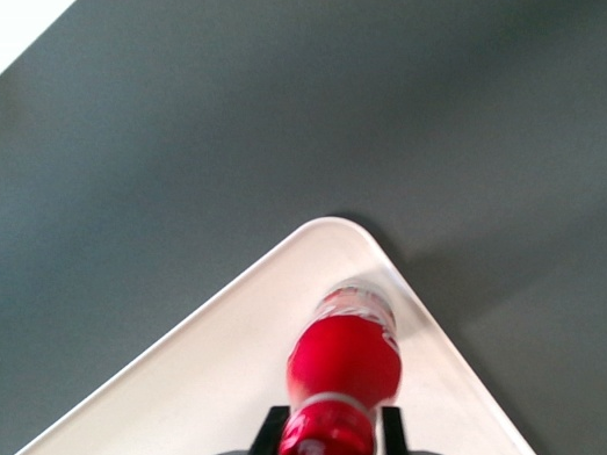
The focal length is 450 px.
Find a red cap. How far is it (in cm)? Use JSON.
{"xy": [326, 446], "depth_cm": 12.0}
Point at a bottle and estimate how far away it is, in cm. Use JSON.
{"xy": [345, 359], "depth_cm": 16.3}
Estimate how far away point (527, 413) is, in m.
0.301
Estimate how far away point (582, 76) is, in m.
0.264
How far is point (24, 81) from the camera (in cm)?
29.5
